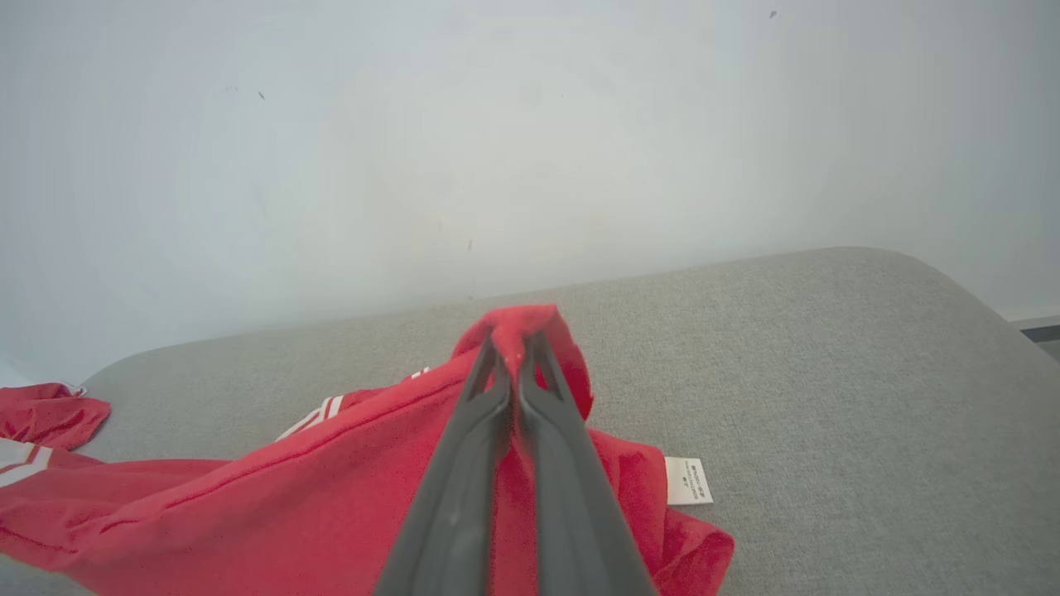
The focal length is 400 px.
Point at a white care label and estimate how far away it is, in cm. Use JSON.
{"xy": [686, 481], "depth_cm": 24.6}
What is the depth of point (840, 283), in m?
0.37
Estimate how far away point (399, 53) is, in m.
0.44
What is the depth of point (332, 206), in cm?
55.6
